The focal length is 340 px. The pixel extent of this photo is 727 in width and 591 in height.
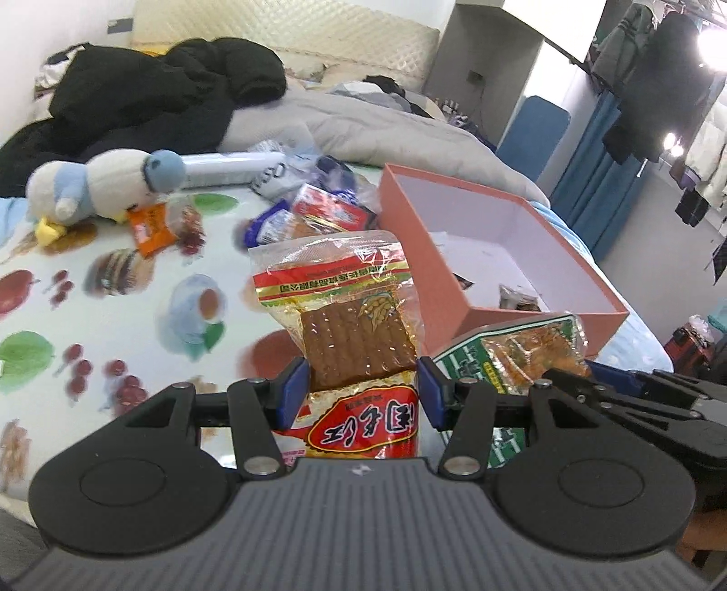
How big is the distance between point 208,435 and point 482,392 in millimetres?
245

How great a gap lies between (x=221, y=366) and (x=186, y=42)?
34.62 inches

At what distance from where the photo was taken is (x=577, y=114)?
1.75 meters

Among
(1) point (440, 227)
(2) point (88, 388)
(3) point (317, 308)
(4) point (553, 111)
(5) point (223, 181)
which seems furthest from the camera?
(4) point (553, 111)

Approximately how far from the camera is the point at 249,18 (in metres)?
1.32

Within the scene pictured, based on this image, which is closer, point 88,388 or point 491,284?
point 88,388

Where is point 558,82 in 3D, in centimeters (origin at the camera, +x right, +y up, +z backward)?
(120.8, 125.3, -156.0)

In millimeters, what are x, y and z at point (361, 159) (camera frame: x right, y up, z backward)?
(-1, 306, -788)

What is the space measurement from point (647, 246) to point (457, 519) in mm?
2489

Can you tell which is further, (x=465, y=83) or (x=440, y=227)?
(x=465, y=83)

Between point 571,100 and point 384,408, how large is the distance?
2.40 metres

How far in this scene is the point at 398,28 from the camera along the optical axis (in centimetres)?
156.6

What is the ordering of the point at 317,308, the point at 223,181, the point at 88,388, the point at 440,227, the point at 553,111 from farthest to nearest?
the point at 553,111, the point at 440,227, the point at 223,181, the point at 88,388, the point at 317,308

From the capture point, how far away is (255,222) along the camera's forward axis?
18.55 inches

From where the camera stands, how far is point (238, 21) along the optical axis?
131.2 cm

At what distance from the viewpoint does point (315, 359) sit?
0.15m

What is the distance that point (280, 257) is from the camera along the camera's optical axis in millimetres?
179

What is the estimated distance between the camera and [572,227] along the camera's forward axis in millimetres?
2087

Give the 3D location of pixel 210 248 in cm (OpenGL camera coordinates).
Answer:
(-20.8, 5.1, -43.2)

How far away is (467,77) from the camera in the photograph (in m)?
1.87

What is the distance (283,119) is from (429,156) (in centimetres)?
38.5

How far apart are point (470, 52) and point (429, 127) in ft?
4.05

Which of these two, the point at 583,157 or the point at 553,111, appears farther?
the point at 583,157
